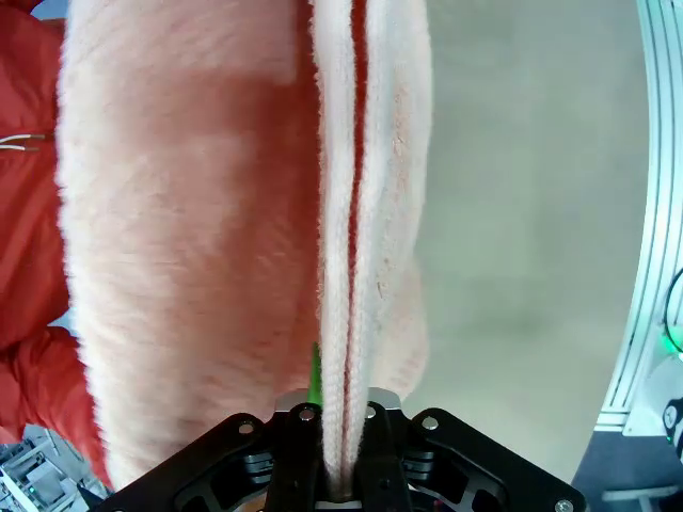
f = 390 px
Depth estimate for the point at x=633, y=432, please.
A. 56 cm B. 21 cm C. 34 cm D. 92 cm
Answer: A. 56 cm
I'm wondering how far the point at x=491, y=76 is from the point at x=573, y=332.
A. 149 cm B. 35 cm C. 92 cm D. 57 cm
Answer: B. 35 cm
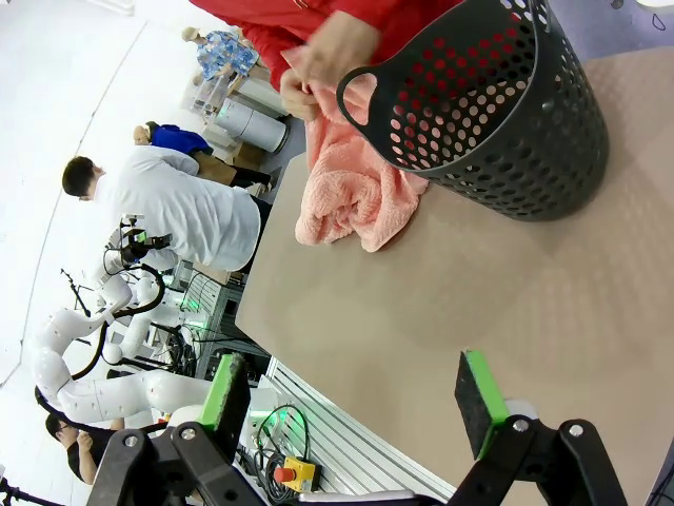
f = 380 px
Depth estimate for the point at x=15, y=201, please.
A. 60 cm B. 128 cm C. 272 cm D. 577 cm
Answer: C. 272 cm
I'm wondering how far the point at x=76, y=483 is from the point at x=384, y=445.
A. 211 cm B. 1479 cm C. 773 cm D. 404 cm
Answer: D. 404 cm
